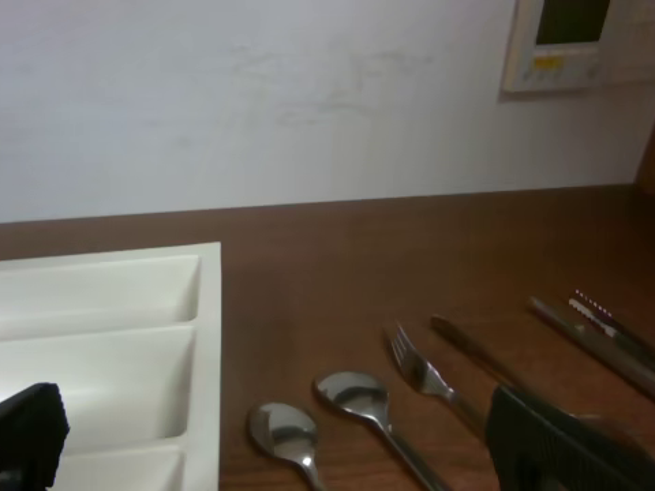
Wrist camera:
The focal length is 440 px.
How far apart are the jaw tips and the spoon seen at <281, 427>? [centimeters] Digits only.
21.8

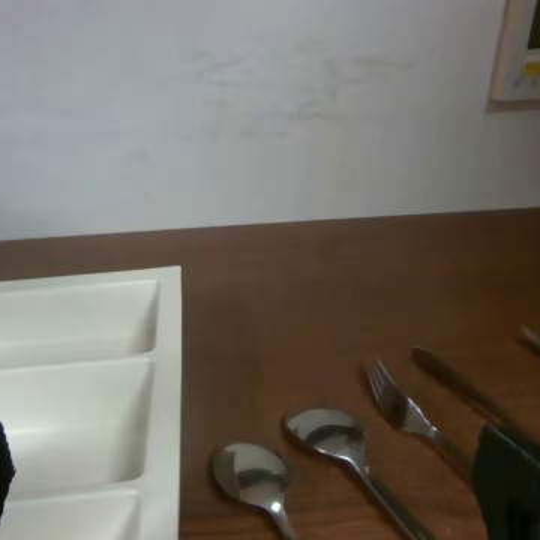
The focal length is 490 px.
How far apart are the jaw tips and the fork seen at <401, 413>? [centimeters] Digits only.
26.5

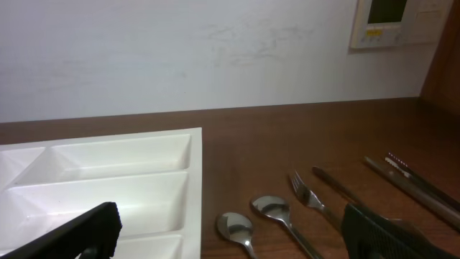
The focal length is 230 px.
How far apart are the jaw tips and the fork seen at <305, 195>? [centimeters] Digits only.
26.7

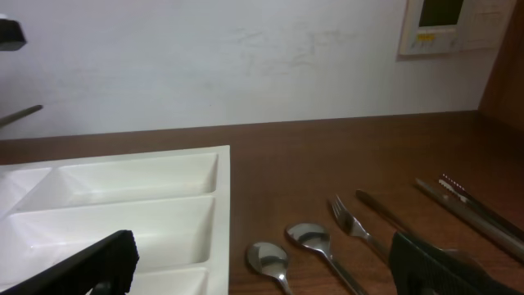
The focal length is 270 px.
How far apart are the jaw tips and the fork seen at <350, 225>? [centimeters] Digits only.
26.5

